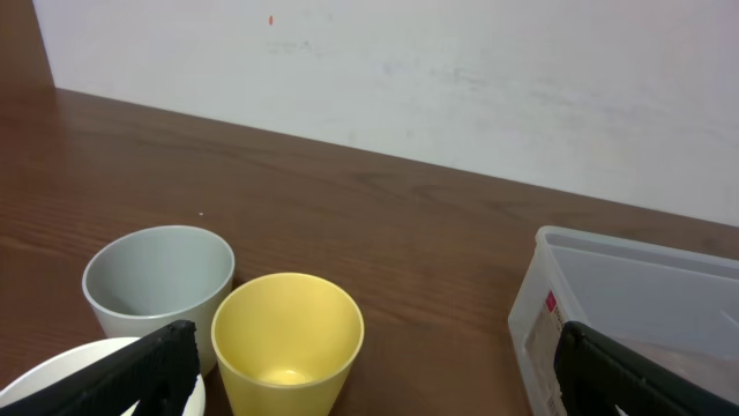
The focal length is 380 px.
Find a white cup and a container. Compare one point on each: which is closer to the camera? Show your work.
White cup: at (157, 276), depth ≈ 25.1 cm
Container: at (652, 294), depth ≈ 31.0 cm
Comparison: 25.1 < 31.0
Answer: white cup
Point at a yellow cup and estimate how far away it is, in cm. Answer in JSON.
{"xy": [289, 325], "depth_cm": 23.8}
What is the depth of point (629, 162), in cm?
58.0
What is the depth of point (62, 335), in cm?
25.2
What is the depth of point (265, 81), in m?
0.57
